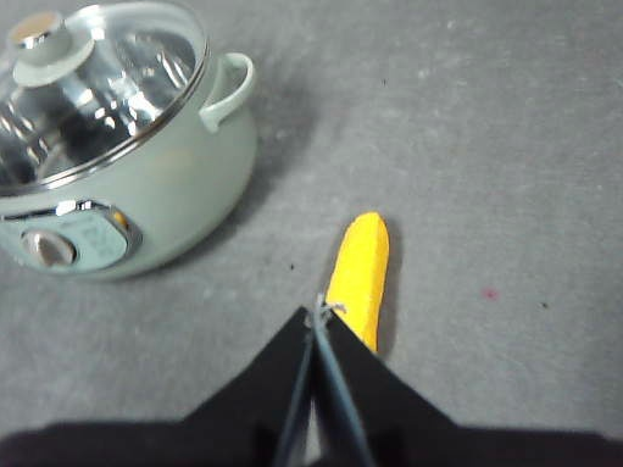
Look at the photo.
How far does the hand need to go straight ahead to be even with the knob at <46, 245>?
0.259 metres.
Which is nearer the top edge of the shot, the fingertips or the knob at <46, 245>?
The knob at <46, 245>.
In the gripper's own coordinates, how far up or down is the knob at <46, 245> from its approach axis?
Down 0.099 metres.
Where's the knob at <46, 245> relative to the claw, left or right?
Left.
